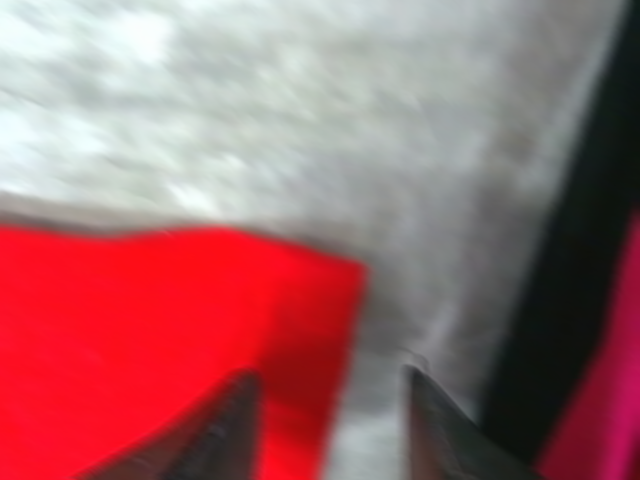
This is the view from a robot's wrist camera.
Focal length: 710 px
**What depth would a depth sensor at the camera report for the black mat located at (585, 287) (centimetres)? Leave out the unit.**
14.5

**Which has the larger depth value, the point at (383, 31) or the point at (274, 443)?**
point at (274, 443)

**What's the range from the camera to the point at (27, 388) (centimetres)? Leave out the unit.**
15.3

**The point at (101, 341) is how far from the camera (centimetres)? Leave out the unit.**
15.1

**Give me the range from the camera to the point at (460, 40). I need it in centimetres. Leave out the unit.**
13.5

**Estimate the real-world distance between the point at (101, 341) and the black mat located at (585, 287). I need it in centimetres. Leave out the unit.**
10.2

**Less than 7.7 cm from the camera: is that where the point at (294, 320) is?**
No.

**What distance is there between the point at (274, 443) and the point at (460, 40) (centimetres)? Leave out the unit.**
9.6

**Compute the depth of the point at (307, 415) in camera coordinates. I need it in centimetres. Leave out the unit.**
16.1

